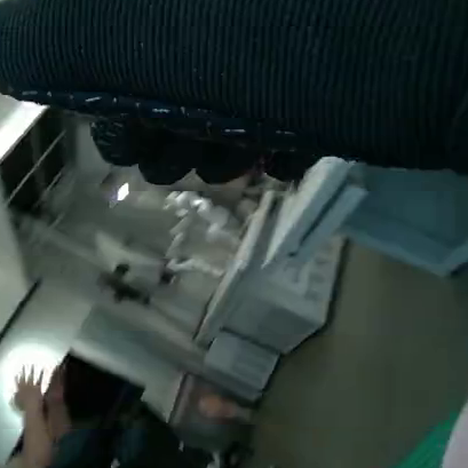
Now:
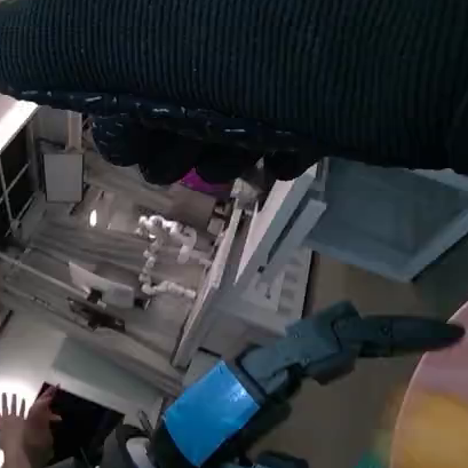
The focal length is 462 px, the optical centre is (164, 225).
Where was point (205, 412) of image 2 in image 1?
moved
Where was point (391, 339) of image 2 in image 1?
moved
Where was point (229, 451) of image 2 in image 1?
moved
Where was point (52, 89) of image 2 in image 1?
on the gripper
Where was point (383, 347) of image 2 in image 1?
moved
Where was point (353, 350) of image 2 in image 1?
moved
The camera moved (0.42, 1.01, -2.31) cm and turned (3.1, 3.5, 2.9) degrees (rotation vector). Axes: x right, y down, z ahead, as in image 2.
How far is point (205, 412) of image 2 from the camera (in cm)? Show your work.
Same point in image 1: it moved, so can't triangulate
Estimated depth ≈ 23.2 cm
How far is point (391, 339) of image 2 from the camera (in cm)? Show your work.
Same point in image 1: it moved, so can't triangulate
Estimated depth ≈ 23.8 cm
